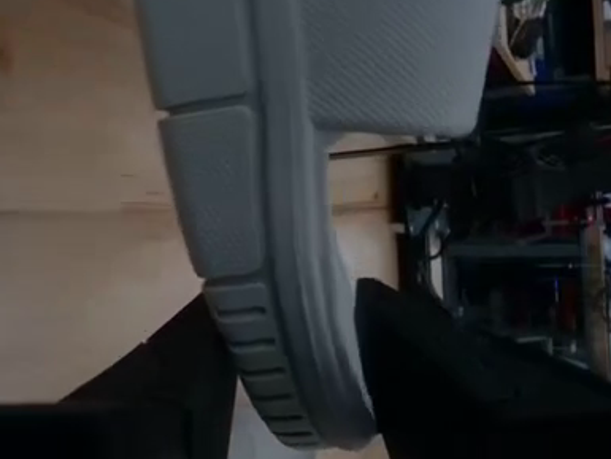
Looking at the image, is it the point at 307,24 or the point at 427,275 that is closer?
the point at 307,24

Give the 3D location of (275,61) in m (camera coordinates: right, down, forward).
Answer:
(-0.004, -0.022, 0.065)

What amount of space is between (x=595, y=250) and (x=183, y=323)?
240.4cm

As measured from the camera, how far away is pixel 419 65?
70mm

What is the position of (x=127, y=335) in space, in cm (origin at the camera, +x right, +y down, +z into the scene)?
(-10.8, 6.5, 30.5)

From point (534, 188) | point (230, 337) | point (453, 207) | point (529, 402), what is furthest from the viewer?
point (453, 207)

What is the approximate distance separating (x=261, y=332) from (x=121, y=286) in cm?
24.5

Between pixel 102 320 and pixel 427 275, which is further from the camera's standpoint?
pixel 427 275

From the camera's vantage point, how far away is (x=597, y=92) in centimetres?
431.0

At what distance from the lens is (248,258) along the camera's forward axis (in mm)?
74

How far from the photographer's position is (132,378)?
63 mm

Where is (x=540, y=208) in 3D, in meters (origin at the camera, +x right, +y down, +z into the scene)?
(0.264, -0.024, 0.610)

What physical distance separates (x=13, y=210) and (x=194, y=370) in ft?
0.726

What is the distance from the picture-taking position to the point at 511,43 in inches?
73.68

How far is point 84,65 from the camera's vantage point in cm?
27.9

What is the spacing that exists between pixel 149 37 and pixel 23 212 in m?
0.221

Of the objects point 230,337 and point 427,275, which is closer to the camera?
point 230,337

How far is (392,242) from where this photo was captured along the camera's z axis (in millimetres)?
677

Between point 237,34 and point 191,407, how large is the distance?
4.7 cm

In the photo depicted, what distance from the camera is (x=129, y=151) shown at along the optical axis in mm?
308

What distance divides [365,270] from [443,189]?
0.161m

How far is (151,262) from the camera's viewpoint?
12.69 inches

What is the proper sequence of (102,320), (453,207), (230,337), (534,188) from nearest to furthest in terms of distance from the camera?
(230,337)
(102,320)
(534,188)
(453,207)
